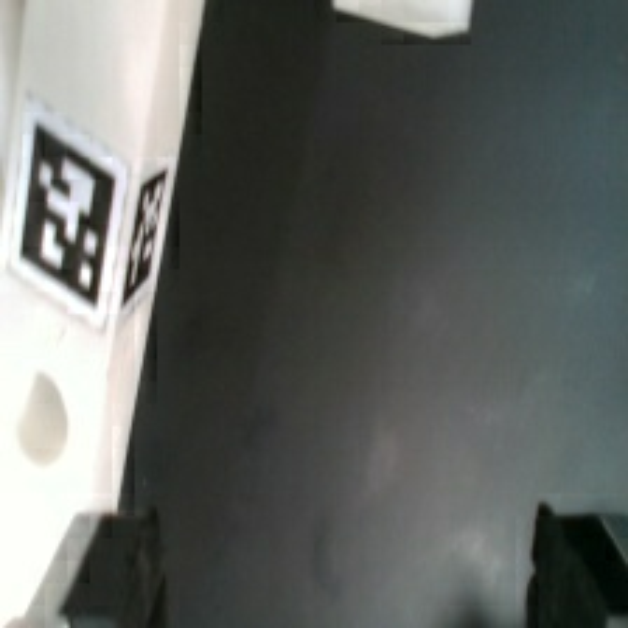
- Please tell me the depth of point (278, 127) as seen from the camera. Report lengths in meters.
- 0.135 meters
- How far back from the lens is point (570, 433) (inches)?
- 5.9 inches
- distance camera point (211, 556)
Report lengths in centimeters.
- 15.9 centimeters
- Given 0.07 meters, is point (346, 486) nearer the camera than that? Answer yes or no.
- no
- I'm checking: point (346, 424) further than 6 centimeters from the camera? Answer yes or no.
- yes
